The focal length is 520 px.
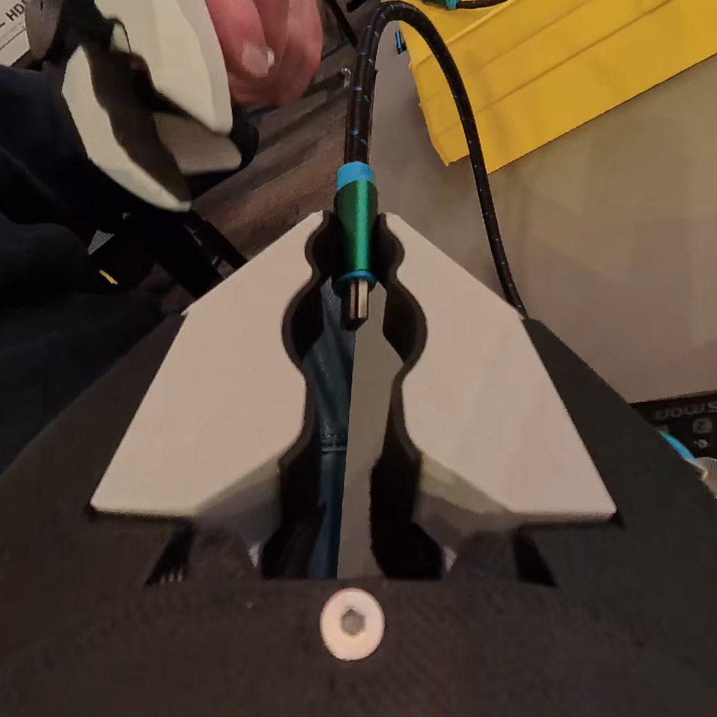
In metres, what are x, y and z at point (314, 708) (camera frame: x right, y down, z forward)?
(-0.004, 0.029, 0.050)

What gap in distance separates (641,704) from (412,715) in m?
0.02

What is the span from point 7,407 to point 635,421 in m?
0.25

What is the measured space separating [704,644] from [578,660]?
0.01 m

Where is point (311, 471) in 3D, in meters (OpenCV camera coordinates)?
(-0.007, 0.016, 0.081)

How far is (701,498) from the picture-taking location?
0.07 m

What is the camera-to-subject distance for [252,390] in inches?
3.19

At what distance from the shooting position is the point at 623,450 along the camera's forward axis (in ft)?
0.25

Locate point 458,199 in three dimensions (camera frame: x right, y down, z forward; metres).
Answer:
(0.070, -0.115, 0.352)

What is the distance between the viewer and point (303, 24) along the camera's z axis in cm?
20.8

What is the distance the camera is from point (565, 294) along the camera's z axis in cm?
26.4

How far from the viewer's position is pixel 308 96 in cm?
260.1

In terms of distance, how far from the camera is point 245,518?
0.07 m

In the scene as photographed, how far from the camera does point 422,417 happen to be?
0.08 m

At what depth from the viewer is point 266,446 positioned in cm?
7.4
